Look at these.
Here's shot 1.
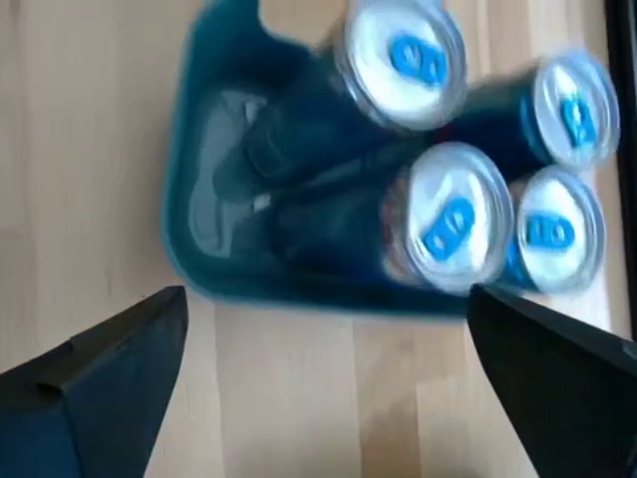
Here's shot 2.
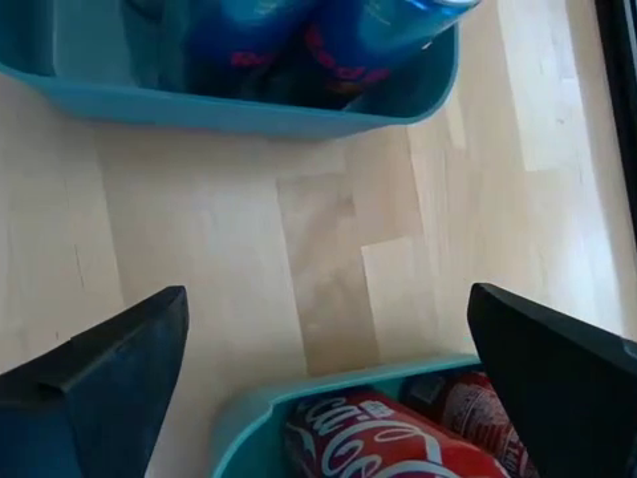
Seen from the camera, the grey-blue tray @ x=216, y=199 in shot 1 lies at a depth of 26.1 centimetres.
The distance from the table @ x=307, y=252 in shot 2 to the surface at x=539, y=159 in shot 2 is 19.9 centimetres.
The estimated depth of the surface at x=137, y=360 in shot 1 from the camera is 7.5 centimetres.
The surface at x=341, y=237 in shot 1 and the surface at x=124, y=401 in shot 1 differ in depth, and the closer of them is the surface at x=124, y=401 in shot 1.
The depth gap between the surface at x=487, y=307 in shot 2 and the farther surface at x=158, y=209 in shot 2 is 13.1 centimetres.
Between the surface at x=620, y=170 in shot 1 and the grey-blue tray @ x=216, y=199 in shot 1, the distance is 38.2 centimetres.
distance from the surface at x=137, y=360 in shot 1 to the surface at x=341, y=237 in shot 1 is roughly 13.2 centimetres
